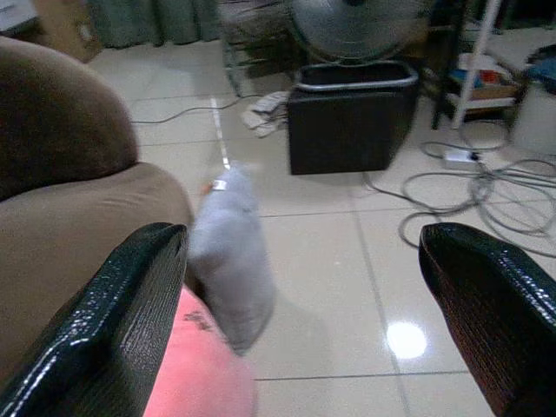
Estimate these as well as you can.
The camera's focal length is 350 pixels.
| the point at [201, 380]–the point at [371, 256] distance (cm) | 63.4 |
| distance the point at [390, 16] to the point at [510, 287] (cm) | 115.9 |
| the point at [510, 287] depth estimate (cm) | 6.6 |
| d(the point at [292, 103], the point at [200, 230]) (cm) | 66.4 |
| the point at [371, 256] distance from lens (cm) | 101.7 |
